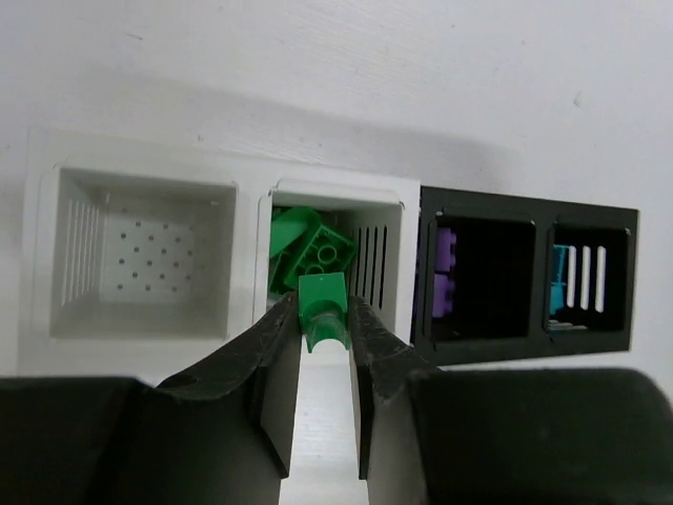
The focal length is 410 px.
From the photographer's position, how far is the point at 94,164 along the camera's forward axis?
0.574 feet

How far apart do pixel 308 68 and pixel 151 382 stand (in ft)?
0.89

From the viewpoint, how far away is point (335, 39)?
0.35 meters

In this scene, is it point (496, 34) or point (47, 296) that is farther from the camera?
point (496, 34)

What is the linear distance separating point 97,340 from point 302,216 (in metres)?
0.14

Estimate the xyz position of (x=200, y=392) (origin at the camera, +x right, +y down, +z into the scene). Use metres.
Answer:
(-0.022, 0.021, 0.064)

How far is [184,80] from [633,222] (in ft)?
1.15

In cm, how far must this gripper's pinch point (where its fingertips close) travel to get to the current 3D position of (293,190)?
7.8

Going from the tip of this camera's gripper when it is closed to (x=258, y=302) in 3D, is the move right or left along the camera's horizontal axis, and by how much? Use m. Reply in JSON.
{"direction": "left", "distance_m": 0.034}

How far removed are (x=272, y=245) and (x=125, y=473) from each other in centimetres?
24.3

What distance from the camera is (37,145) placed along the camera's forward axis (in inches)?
6.62

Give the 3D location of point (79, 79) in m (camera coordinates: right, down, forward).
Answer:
(-0.181, -0.124, 0.282)

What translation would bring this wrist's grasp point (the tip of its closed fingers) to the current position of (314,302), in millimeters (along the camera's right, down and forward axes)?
(-3, -1, -6)

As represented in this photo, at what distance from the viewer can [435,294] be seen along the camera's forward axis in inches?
12.00

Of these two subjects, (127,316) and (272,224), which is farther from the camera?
(272,224)

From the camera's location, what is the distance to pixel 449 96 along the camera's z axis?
0.39 meters

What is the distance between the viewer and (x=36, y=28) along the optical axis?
27.3cm

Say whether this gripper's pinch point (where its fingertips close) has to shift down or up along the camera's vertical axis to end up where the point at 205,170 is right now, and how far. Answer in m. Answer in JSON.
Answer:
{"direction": "up", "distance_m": 0.057}

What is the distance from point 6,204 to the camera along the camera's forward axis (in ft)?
0.89

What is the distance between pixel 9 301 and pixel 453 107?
1.285ft

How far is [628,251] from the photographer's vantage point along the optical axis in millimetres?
298

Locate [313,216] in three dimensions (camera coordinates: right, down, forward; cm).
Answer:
(-1.7, -2.9, 27.9)

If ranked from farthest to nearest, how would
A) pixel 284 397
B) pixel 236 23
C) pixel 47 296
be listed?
1. pixel 236 23
2. pixel 47 296
3. pixel 284 397

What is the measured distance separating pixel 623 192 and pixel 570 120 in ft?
0.38

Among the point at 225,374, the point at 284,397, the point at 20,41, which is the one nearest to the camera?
the point at 225,374

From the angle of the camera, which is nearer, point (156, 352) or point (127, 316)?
point (156, 352)

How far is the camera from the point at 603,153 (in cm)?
46.7
